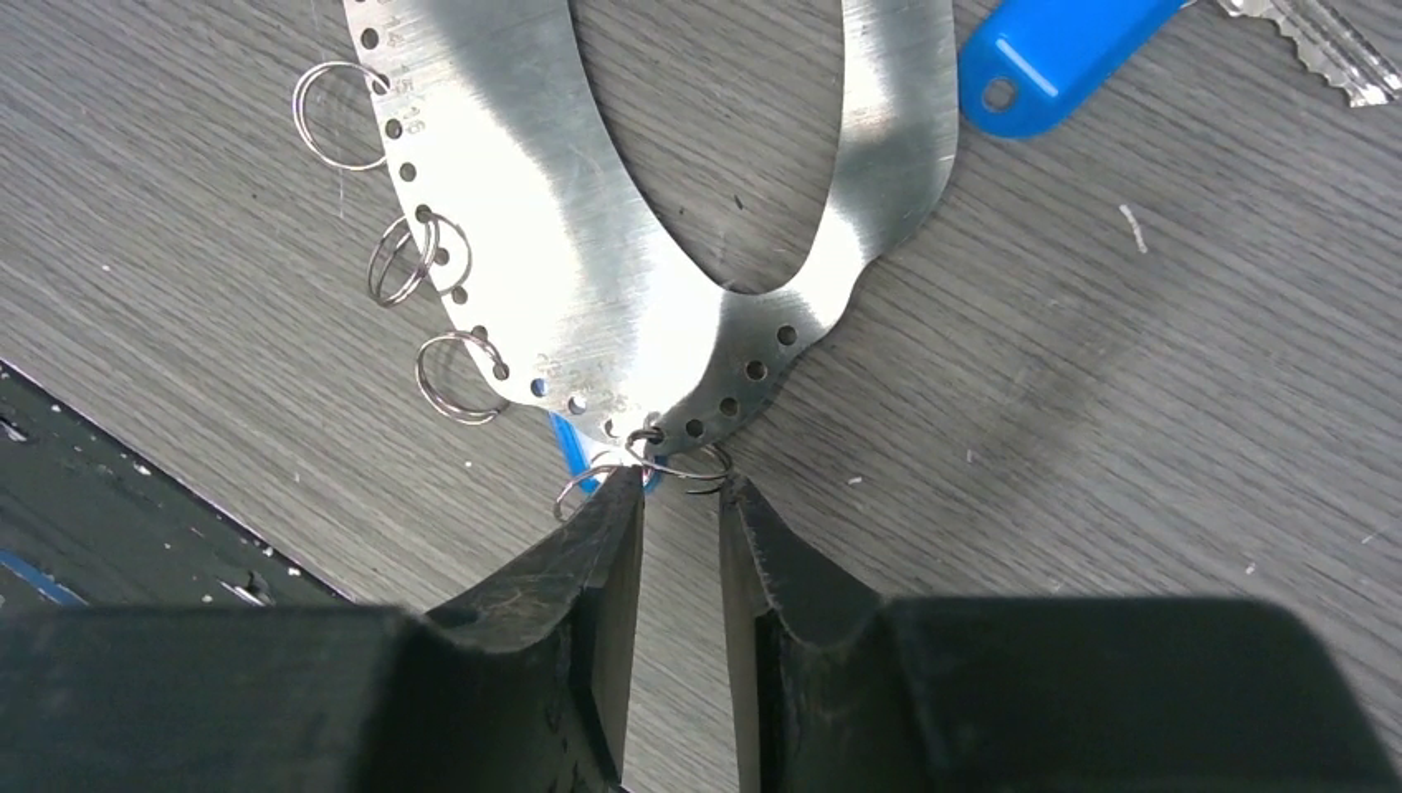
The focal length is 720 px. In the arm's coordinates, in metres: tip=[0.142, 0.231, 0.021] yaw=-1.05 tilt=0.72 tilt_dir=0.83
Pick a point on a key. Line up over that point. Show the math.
Key: at (1336, 53)
Spot straight below the gripper: (693, 475)
Offset right in the picture ≈ 0.109 m
Offset up in the picture ≈ 0.080 m
Picture right, in the arm's axes = (cos(yaw), sin(yaw)) = (cos(-1.05), sin(-1.05)) = (0.498, -0.867)
Picture up, in the arm's axes = (-sin(yaw), cos(yaw)) = (0.867, 0.498)
Move = offset right · picture right + offset up · picture up = 0.109 · (0.498, -0.867) + 0.080 · (0.867, 0.498) = (0.124, -0.055) m
Goal = tip + move = (0.142, 0.231) + (0.124, -0.055) = (0.266, 0.176) m
Distance to move = √(0.124² + (-0.055)²) = 0.136 m
Lined up already (within 0.02 m)? 0.136 ≥ 0.02, so no
